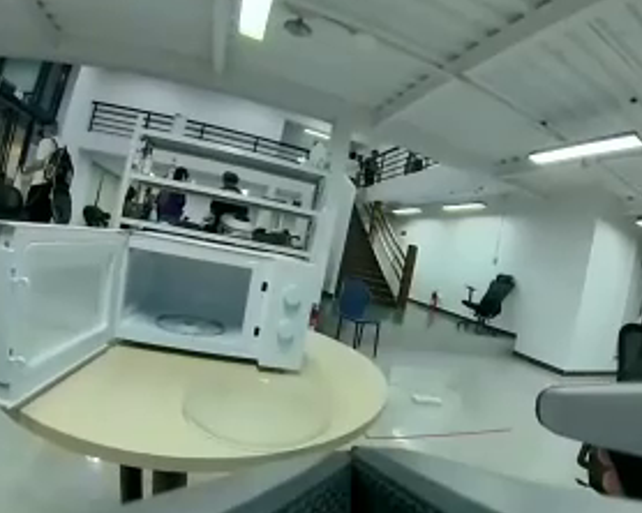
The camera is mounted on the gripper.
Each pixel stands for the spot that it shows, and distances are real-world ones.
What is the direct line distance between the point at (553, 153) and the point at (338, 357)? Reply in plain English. The actual distance between the point at (553, 153) and the point at (338, 357) is close to 328.8 cm.
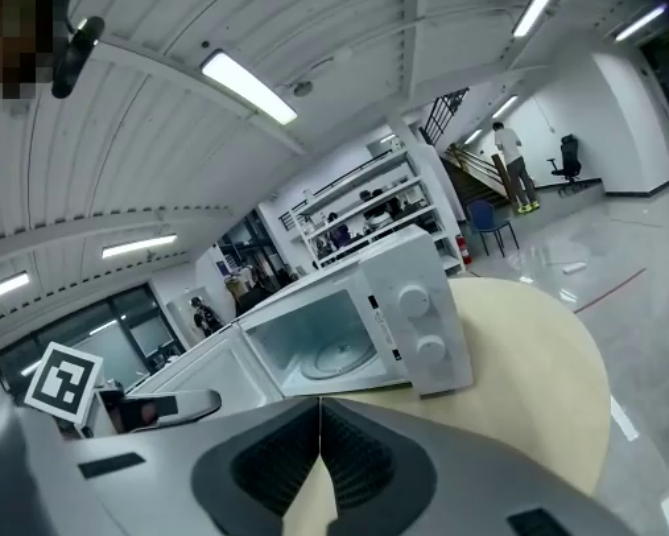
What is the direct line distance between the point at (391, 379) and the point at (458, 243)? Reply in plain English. The actual distance between the point at (391, 379) and the point at (458, 243) is close to 311.0 cm.
